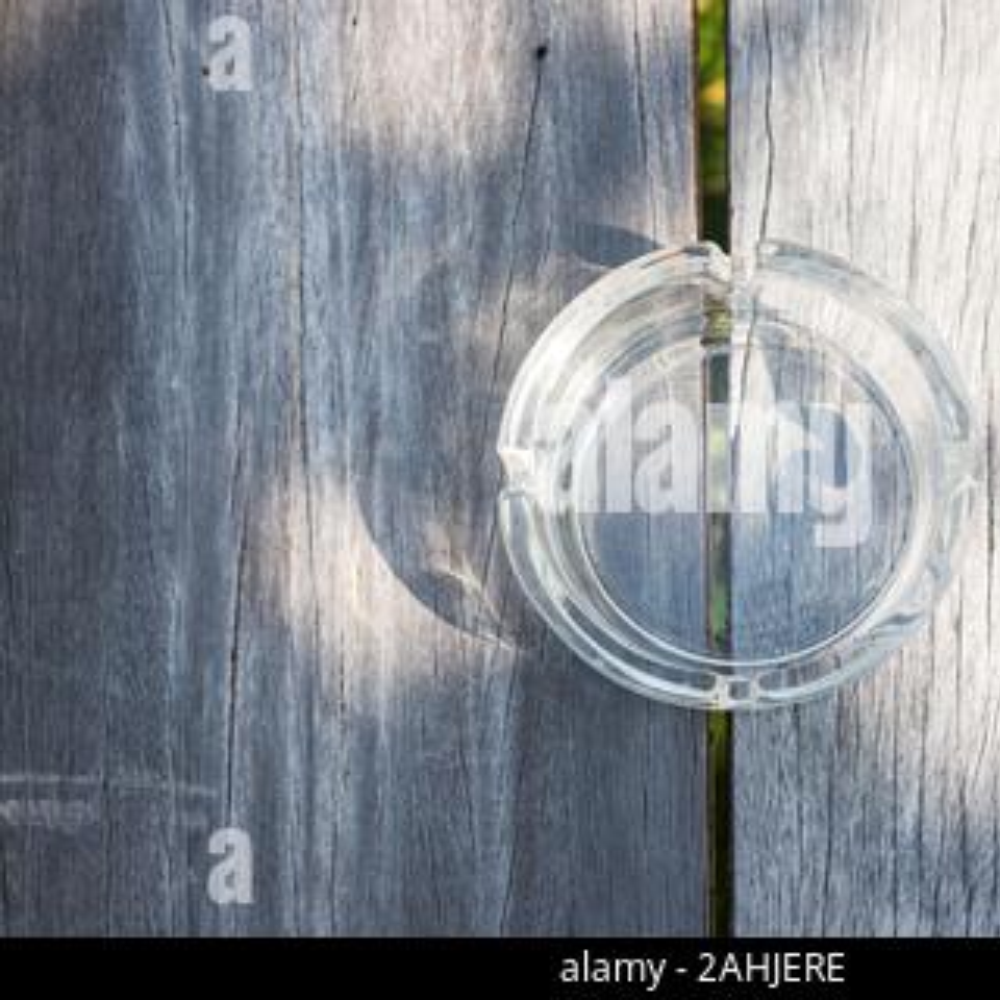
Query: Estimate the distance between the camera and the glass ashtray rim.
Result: 20.7 in.
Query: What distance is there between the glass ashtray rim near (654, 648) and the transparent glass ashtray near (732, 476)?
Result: 1.7 in.
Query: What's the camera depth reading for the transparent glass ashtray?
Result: 20.9 in.
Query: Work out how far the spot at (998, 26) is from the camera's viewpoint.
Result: 20.7 in.
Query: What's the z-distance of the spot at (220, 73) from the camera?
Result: 20.7 in.
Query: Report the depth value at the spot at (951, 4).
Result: 20.7 in.
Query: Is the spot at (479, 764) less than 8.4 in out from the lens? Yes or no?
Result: No.
